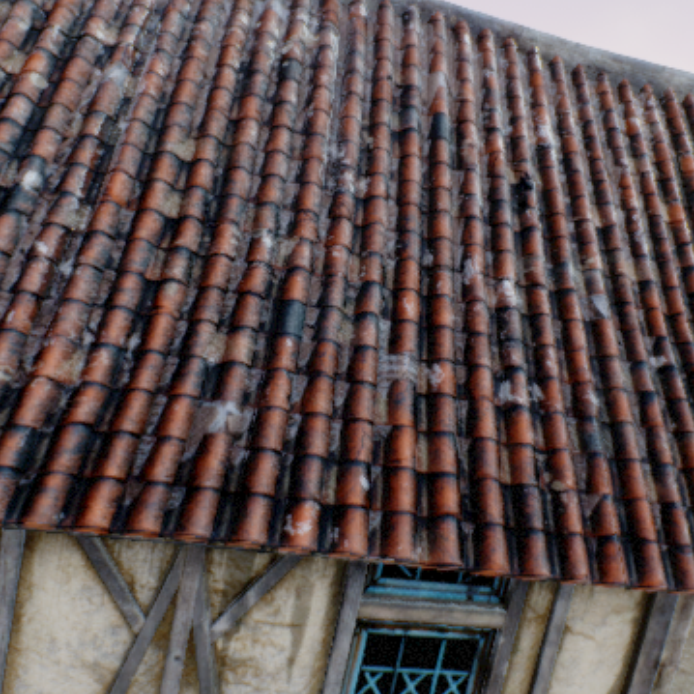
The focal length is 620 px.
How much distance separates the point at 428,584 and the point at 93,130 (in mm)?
2989

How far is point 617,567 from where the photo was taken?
9.53 feet

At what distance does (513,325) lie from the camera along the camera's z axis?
3.42 meters

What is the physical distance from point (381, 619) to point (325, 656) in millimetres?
342

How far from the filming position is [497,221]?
3.77 m

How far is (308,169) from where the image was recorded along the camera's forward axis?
11.7ft

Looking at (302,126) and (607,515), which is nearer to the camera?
(607,515)

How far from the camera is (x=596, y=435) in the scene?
321 centimetres

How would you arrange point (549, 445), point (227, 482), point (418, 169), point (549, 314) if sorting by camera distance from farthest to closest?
1. point (418, 169)
2. point (549, 314)
3. point (549, 445)
4. point (227, 482)

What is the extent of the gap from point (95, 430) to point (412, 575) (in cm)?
171

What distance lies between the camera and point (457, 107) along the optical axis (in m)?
4.14

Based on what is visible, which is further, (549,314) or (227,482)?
(549,314)

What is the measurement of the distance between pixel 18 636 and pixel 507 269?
10.1ft

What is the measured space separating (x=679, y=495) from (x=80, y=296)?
3.13 m

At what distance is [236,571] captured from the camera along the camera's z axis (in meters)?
3.09

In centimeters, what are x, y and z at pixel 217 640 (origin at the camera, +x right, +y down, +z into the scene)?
(-62, 141, 316)

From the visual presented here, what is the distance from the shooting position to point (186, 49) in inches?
149

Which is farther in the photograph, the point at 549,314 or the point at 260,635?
the point at 549,314

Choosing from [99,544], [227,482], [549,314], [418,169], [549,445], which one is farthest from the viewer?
[418,169]

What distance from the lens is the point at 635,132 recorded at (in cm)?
452

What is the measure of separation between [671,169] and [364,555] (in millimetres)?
3637

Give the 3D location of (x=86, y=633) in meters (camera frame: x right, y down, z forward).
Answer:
(-1.21, 1.32, 3.05)

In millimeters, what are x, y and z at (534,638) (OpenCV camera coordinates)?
(1025, 1568, 3453)
